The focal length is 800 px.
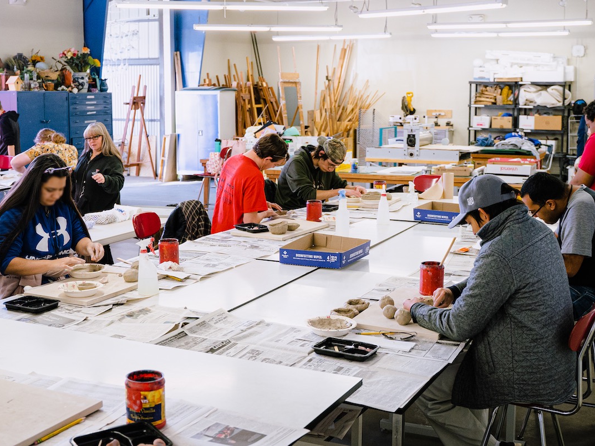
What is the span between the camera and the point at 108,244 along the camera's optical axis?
494 centimetres

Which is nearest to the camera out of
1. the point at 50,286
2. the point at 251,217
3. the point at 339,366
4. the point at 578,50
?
the point at 339,366

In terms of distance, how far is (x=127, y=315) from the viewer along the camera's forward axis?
2984mm

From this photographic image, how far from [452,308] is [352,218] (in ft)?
9.66

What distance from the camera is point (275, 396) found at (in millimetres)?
2123

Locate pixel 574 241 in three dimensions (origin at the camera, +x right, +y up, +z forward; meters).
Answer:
(1.23, -0.08, 3.65)

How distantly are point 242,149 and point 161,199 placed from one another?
2.42m

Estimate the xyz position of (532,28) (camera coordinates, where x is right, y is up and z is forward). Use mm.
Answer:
(3921, 3262, 13638)

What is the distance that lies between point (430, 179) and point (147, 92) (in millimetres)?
8390

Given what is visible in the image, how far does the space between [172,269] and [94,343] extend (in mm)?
1108

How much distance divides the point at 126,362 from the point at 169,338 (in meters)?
0.34

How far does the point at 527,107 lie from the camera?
13.8m

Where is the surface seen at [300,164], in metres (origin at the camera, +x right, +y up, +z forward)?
(0.02, 0.45, 6.18)

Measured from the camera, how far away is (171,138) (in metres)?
14.0

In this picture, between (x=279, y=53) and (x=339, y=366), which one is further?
(x=279, y=53)

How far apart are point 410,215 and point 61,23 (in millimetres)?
8267

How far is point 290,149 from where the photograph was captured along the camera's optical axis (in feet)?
30.5

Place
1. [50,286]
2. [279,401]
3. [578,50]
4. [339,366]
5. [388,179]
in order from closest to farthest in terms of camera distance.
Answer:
[279,401] → [339,366] → [50,286] → [388,179] → [578,50]

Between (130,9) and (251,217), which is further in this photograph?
(130,9)

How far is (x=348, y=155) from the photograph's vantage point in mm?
9727

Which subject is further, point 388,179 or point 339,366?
point 388,179

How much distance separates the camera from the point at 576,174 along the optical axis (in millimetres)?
5317

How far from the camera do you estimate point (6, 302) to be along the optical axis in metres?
3.10
